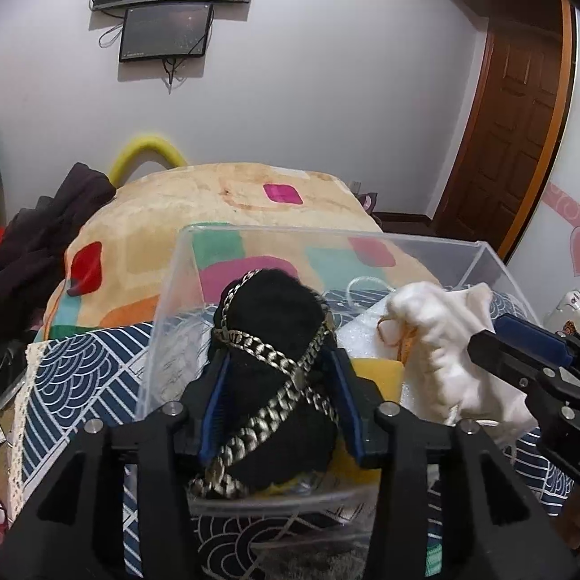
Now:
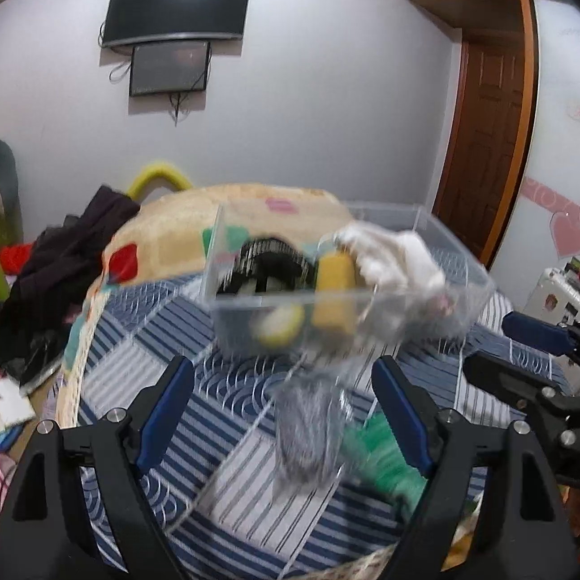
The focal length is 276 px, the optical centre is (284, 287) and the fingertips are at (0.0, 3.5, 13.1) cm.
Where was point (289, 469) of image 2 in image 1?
out of view
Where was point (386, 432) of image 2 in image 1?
out of view
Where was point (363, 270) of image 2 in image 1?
[442, 374]
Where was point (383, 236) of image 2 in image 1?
[467, 314]
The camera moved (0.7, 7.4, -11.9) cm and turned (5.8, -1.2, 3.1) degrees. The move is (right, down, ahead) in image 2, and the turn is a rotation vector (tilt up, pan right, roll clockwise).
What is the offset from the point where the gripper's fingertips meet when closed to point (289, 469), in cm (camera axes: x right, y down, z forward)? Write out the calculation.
Match in image 1: out of view, so can't triangulate
Depth by eye ~ 14.9 cm
Right of the camera ~ 0.3 cm
Down from the camera ~ 11.7 cm
Offset = (right, down, depth) - fingertips = (0.3, 11.7, 14.9) - (0.0, 3.5, 13.1) = (0.3, 8.2, 1.8) cm
Between the fingers? no
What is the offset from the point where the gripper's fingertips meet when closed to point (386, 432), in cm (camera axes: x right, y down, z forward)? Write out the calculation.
Match in image 1: out of view, so can't triangulate
Depth by eye ~ 16.1 cm
Right of the camera ~ 7.0 cm
Down from the camera ~ 9.9 cm
Offset = (right, down, depth) - fingertips = (7.0, 9.9, 16.1) - (0.0, 3.5, 13.1) = (7.0, 6.4, 3.0) cm
Between the fingers? no
